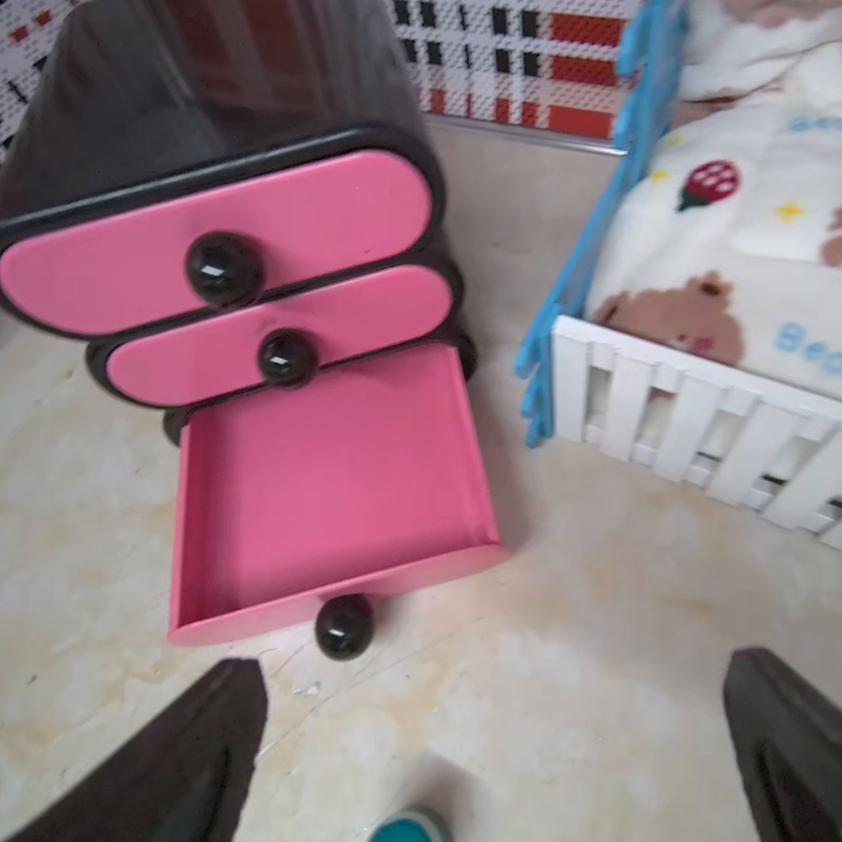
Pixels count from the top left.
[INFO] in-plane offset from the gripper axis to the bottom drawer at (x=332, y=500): left: 3.9 inches and down: 4.0 inches
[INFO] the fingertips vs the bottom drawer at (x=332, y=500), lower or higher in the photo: lower
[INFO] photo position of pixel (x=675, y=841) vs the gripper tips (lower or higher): lower
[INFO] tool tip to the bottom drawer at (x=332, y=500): 9.5 inches
